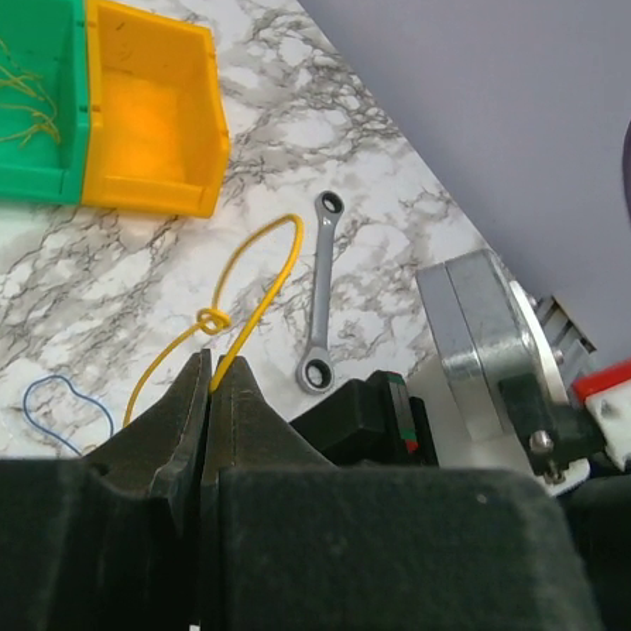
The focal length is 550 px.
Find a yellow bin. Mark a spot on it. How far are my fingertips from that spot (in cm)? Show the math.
Where the fingertips would meet: at (220, 368), depth ≈ 14.9 cm
Yellow bin: at (160, 143), depth ≈ 54.8 cm
Forward = object depth − fingertip depth = 54.8 − 14.9 = 39.9 cm
Right of the fingertips ≈ -7.7 cm
Down from the fingertips ≈ -17.3 cm
Total distance = √(forward² + right² + down²) = √(39.9² + (-7.7)² + (-17.3)²) = 44.2 cm
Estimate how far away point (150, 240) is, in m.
0.507
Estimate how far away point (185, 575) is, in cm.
6.1
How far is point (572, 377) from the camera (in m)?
0.690
